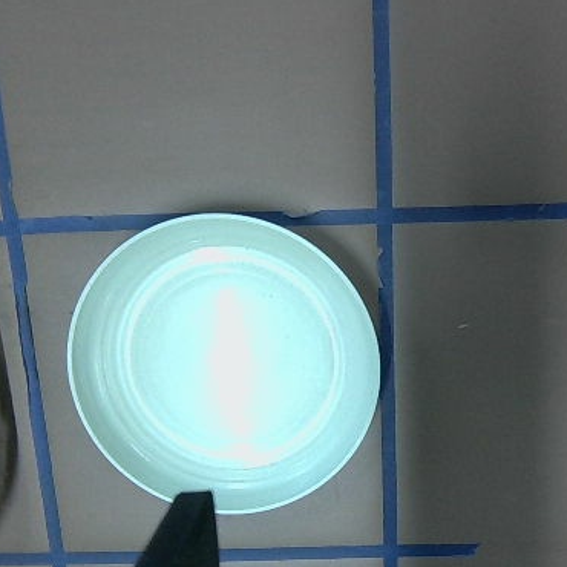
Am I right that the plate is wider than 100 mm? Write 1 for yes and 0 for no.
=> 1
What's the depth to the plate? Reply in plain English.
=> 468 mm or so.
